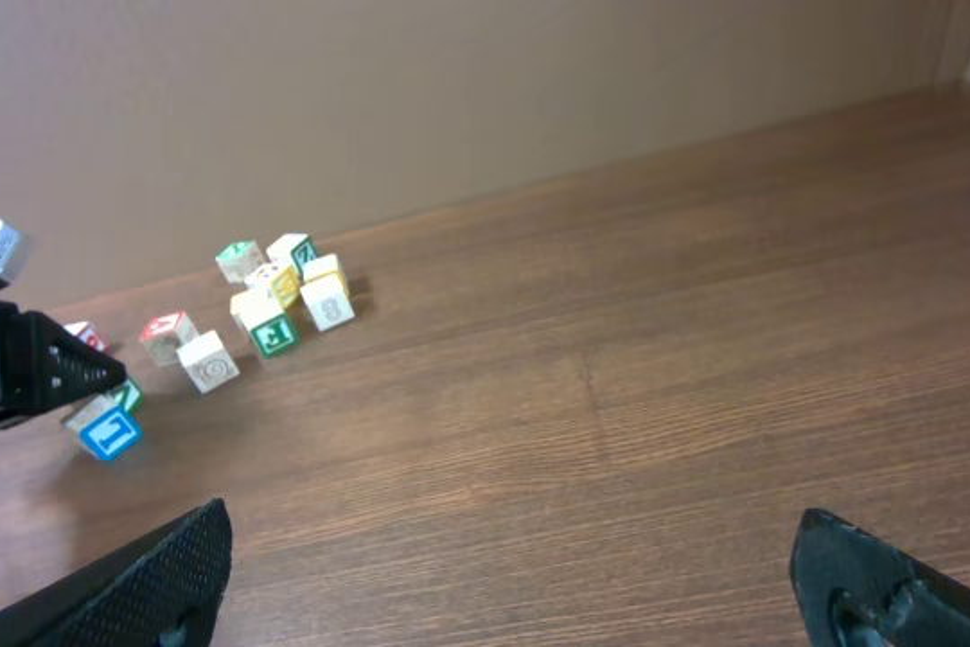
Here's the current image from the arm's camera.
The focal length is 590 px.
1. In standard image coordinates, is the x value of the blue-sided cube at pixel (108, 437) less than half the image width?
yes
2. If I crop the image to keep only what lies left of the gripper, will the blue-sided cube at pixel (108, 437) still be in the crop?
yes
